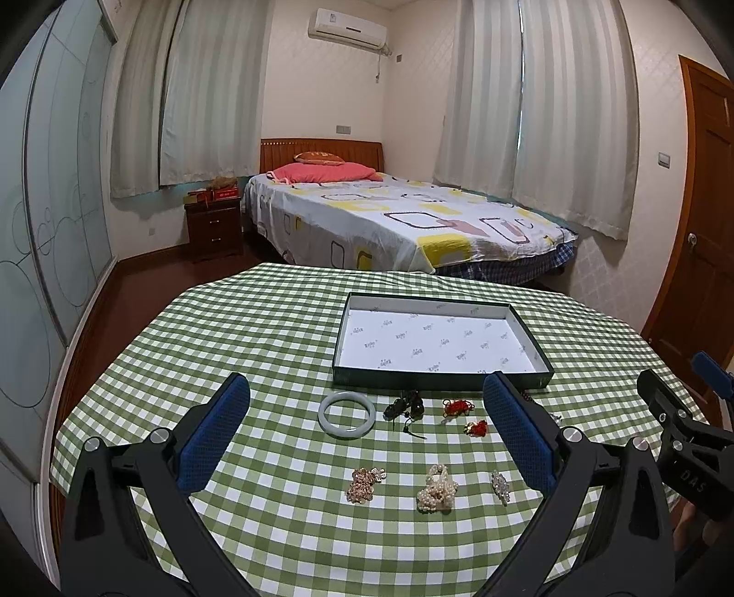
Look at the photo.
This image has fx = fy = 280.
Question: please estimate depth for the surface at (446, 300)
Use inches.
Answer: 21.0 in.

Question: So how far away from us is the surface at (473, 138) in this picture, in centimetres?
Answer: 182.4 cm.

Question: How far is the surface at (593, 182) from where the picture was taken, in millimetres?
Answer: 1206 mm.

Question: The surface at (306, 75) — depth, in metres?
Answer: 2.057 m.

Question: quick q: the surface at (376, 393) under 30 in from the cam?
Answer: Yes.

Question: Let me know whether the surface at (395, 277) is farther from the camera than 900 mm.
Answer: No.

